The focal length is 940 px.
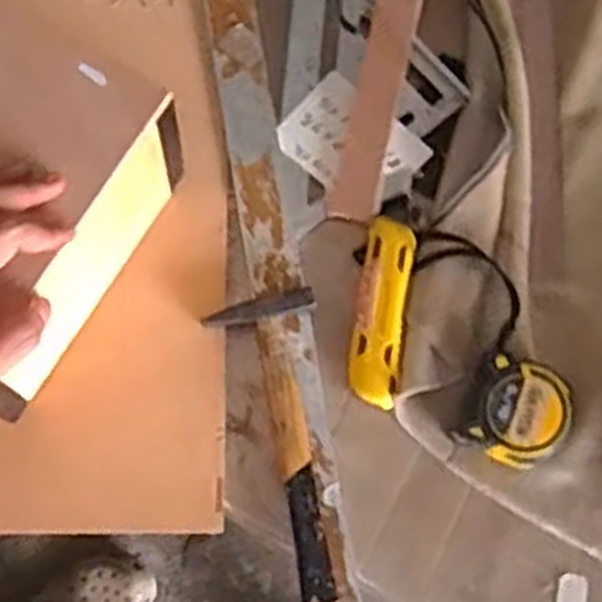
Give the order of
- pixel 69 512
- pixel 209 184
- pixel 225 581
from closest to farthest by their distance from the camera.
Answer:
pixel 69 512, pixel 209 184, pixel 225 581

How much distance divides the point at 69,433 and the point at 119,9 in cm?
31.4

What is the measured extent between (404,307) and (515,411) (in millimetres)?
99

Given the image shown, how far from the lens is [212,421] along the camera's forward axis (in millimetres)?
625

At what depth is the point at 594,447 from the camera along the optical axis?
647 mm

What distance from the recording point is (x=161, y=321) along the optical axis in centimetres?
63.7

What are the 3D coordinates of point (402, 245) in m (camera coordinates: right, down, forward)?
(0.068, -0.038, 0.655)

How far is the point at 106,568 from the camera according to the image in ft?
4.226

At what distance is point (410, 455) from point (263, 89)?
280mm

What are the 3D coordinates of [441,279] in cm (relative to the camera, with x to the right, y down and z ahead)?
(9.3, -1.4, 64.2)

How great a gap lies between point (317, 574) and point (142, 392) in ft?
0.546

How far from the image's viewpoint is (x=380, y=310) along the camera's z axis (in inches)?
25.12

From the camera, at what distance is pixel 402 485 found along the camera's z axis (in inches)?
24.91

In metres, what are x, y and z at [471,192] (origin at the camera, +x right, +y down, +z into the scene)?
(0.115, -0.073, 0.654)

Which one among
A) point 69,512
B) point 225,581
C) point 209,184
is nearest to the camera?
point 69,512

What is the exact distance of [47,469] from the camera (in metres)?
0.614

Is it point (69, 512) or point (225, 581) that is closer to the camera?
point (69, 512)

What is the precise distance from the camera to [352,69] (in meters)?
0.692

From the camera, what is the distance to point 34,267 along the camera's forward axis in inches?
20.24

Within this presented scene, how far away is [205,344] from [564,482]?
0.258m

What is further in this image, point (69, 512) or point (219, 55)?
point (219, 55)

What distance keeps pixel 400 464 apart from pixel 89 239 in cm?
25.3

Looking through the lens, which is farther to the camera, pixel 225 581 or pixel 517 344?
pixel 225 581
